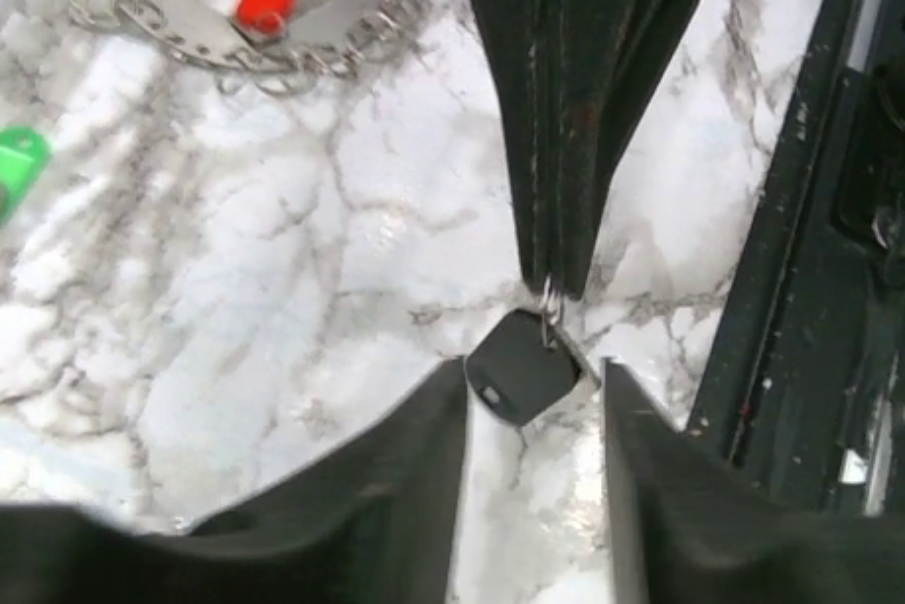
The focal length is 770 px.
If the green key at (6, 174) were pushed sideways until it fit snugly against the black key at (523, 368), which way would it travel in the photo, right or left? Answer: right
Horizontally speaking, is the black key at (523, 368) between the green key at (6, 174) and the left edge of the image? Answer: no
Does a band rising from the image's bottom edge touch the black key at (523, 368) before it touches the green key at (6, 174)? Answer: yes
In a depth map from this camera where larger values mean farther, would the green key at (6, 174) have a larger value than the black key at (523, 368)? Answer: yes
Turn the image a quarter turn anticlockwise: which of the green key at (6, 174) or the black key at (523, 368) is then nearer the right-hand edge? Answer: the black key
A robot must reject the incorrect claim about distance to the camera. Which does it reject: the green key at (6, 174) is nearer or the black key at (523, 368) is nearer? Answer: the green key is nearer
